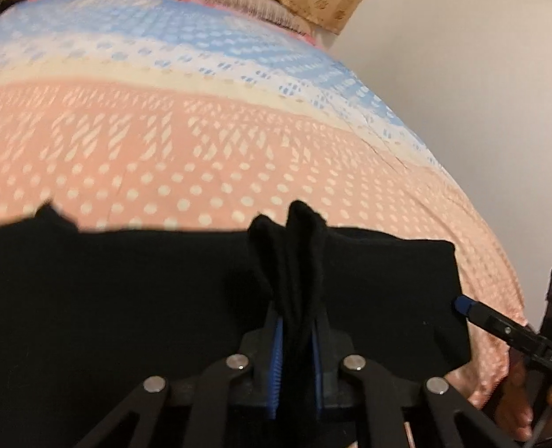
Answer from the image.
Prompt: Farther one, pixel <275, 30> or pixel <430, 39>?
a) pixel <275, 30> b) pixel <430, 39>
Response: b

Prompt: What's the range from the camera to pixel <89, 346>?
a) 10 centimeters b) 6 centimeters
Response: a

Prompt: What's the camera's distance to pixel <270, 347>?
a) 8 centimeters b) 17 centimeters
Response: a

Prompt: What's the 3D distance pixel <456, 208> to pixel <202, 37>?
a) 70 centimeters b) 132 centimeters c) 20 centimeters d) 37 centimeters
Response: a

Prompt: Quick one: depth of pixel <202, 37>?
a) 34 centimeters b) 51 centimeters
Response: b

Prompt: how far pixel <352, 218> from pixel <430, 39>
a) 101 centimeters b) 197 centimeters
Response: b

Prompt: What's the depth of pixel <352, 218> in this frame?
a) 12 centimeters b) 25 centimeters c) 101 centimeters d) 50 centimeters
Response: b

